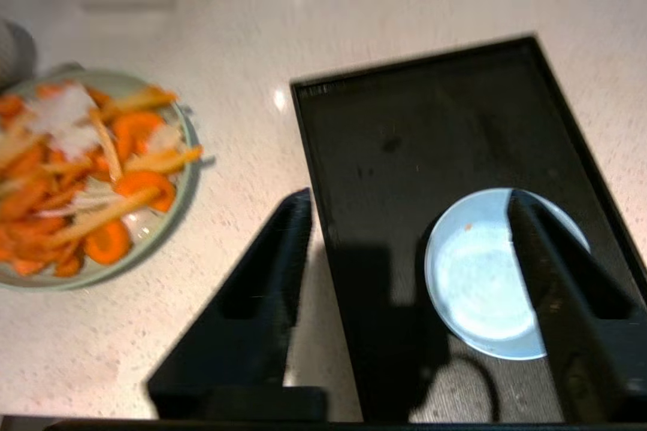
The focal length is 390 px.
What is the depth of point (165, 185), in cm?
30.7
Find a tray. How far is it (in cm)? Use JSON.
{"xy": [429, 129], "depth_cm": 34.8}
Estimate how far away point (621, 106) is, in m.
0.373
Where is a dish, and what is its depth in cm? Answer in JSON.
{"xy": [477, 291], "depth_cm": 30.8}
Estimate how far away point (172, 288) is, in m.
0.309
